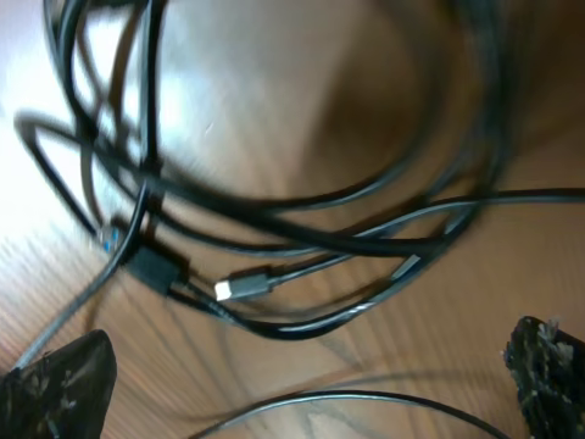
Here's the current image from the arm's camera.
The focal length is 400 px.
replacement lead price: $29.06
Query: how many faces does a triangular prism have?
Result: five faces
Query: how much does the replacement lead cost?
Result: $29.06
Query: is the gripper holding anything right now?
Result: no, there's nothing between its fingers.
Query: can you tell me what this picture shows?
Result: some dark cables with connectors lie loosely coiled on a brown wooden surface, with the dark tips of a gripper at the bottom corners.
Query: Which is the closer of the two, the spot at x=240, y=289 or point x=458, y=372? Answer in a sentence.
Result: That would be the spot at x=240, y=289.
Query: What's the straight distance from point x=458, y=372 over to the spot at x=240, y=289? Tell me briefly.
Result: Around 13.9 cm.
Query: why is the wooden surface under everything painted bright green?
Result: it isn't green, the wooden surface is brown.
